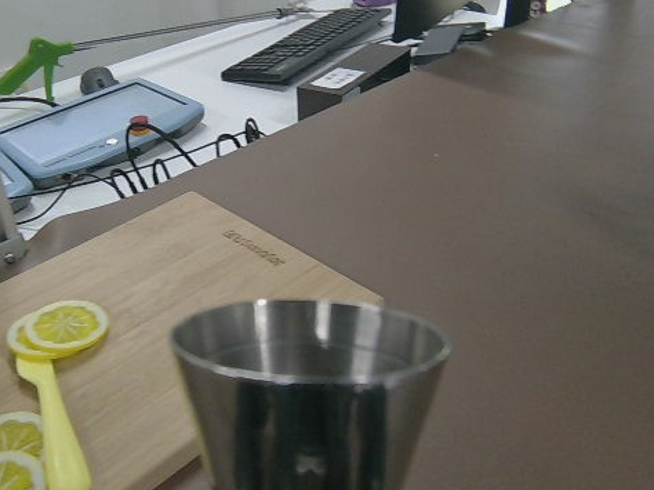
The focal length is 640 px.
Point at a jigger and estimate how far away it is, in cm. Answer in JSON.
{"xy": [311, 392], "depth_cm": 18.6}
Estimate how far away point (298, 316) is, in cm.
26.0
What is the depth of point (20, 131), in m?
1.031
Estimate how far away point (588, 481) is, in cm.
34.7
